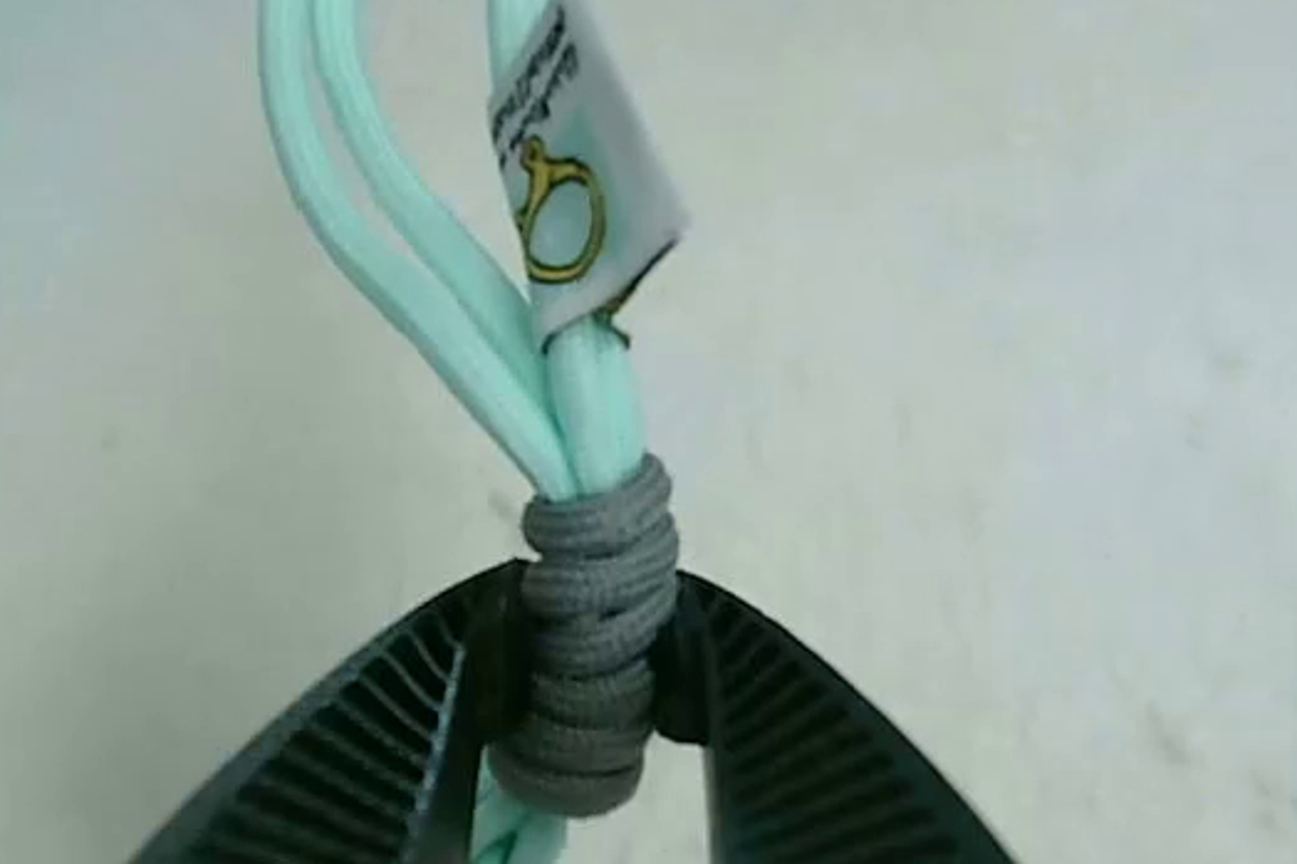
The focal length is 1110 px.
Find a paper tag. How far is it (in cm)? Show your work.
Pixel: (597, 209)
Edges: (548, 7), (618, 305)
Size in pixels = √((618 − 548)² + (305 − 7)²) = 306 px
Actual size ≈ 3.2 cm
Distance = focal length × actual size / size in pixels = 1110 × 3.2 / 306 = 11.6 cm
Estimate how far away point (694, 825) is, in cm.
25.9
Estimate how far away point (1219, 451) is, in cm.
27.5
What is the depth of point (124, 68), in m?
0.343
